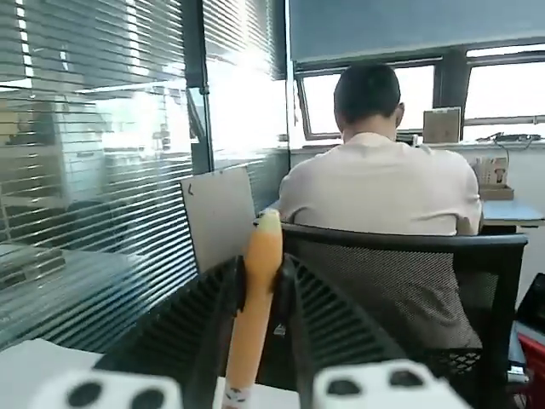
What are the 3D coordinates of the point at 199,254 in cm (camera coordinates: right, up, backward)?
(-25.7, -15.7, -121.7)

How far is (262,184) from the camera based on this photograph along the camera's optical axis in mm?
1738

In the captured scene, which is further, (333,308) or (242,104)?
(242,104)

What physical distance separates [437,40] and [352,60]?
0.417 m

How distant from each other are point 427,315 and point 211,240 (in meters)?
0.738

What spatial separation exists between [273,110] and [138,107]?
35.68 inches

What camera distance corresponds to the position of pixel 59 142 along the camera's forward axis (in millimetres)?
842

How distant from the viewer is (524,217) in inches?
52.43

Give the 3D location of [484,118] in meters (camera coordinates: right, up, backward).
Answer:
(1.008, 0.426, -1.913)

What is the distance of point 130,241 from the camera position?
1026mm

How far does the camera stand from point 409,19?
1.854 meters

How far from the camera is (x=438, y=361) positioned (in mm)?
766

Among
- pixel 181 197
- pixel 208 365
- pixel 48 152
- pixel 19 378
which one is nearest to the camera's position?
pixel 208 365

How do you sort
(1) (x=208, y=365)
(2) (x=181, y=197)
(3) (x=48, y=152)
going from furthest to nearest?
(2) (x=181, y=197) → (3) (x=48, y=152) → (1) (x=208, y=365)

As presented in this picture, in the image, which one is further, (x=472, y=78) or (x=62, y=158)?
(x=472, y=78)

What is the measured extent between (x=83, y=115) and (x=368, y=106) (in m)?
0.654

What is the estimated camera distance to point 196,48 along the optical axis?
4.212 feet

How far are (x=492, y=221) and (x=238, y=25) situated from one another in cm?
121.6

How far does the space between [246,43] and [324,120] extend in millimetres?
751

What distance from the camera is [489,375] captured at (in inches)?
29.23

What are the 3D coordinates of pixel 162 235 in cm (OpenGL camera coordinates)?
(-35.0, -9.1, -113.4)

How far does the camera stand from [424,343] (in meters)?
0.764
